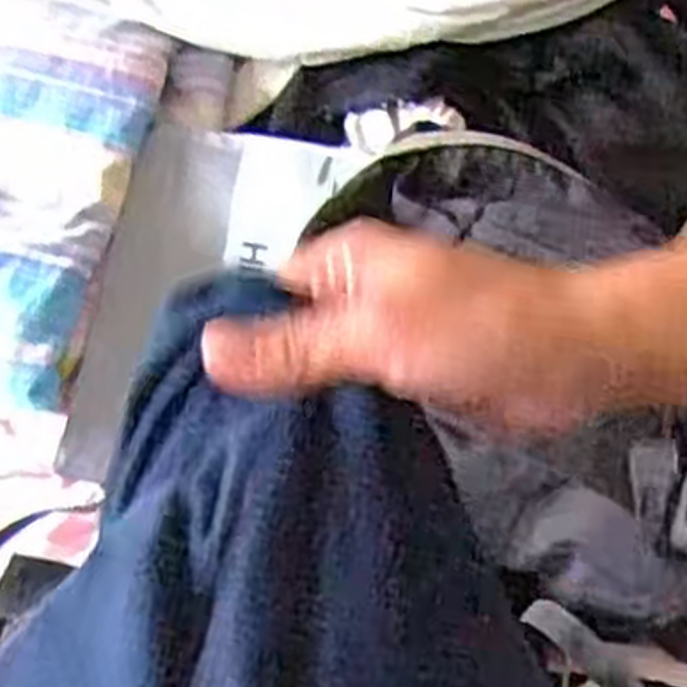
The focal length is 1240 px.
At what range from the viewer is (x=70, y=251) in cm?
85.0

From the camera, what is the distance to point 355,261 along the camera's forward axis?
370 mm

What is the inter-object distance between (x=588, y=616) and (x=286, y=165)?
371 mm

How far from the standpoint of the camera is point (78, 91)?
890 millimetres

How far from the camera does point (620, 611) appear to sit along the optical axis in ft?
2.40

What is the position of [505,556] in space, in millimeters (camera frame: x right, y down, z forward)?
(96, 124, 735)

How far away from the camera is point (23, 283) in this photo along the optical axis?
83.1 centimetres

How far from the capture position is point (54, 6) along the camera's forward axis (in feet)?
2.99

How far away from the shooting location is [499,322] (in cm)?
34.7

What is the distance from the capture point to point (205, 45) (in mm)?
923

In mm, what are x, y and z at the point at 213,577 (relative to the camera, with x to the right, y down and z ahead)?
(-33, 61, 331)

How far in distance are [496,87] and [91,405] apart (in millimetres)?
366

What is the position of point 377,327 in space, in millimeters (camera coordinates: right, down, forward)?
(10, -5, 348)

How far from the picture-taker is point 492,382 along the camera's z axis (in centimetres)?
35.4
